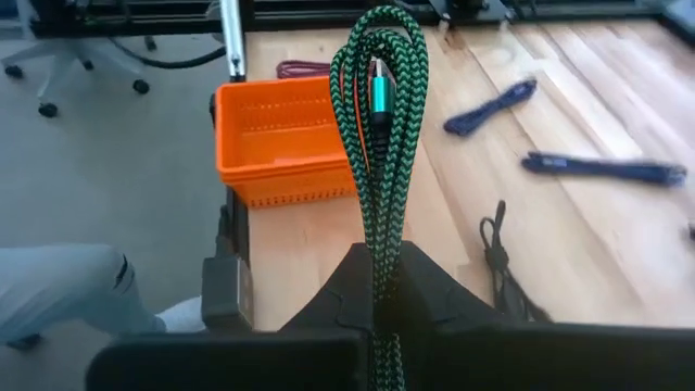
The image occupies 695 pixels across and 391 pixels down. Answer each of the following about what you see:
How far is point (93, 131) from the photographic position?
1.532m

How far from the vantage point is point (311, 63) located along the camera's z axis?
46.5 cm

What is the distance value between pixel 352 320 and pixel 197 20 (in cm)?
57.1

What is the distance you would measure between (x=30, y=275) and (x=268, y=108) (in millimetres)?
499

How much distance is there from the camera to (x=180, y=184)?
1397mm

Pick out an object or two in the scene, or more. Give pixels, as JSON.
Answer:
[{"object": "green braided USB cable", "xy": [380, 130]}]

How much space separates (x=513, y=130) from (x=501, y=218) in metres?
0.145

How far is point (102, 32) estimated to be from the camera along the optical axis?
1.633ft

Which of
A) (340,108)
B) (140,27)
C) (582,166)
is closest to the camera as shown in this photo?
(340,108)

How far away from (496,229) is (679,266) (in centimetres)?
17.6

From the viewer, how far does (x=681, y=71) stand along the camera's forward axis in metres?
0.538

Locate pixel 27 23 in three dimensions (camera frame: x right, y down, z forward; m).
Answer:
(-0.432, -0.239, 0.479)

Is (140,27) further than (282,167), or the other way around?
(140,27)

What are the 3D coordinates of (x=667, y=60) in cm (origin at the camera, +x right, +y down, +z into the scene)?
(51.4, -21.9, 55.5)

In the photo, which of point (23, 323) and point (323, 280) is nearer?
point (323, 280)

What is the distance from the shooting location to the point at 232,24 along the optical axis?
0.453 meters

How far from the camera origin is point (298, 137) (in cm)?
37.9

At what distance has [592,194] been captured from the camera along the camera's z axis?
37.7cm
